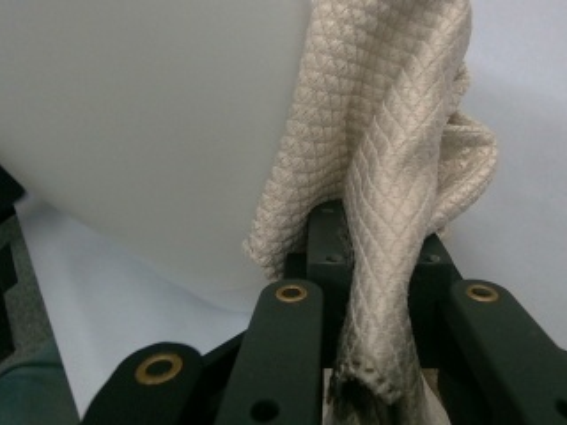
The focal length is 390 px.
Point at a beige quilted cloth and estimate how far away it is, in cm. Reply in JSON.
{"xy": [392, 177], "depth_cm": 8.2}
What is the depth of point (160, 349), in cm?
6.1
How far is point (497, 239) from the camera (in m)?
0.128
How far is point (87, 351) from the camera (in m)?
0.151
